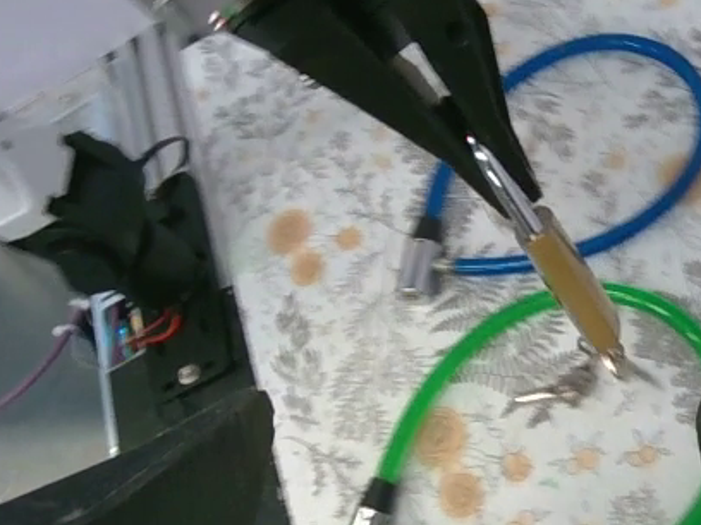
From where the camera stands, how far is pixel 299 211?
61.0 cm

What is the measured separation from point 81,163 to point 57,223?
0.04 m

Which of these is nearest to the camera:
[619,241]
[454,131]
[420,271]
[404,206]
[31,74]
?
[454,131]

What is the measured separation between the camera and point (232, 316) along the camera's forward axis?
1.944 feet

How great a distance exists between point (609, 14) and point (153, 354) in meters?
0.44

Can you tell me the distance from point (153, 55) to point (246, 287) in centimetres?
30.4

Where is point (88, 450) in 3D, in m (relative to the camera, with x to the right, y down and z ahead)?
(-0.195, 0.144, 0.599)

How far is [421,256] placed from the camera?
1.698 feet

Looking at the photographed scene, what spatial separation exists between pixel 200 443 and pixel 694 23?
52.5cm

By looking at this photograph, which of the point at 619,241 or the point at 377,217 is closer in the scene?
the point at 619,241

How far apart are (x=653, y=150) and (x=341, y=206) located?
0.786 ft

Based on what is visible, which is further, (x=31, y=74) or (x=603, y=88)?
(x=31, y=74)

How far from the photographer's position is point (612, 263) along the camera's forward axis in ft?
1.53

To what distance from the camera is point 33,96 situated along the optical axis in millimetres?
838

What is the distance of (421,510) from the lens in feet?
1.50

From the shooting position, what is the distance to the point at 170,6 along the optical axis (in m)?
0.17

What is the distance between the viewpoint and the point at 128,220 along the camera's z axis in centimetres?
53.9

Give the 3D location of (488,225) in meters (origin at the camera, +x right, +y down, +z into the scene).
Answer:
(0.099, -0.026, 0.524)

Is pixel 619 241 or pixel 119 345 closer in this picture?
pixel 619 241

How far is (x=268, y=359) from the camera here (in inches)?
22.11

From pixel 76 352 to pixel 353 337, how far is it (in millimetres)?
250

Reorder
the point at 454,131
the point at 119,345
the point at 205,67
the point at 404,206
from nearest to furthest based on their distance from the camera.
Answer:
the point at 454,131 → the point at 404,206 → the point at 119,345 → the point at 205,67

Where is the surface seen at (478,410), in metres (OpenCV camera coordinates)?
(0.083, 0.096, 0.468)
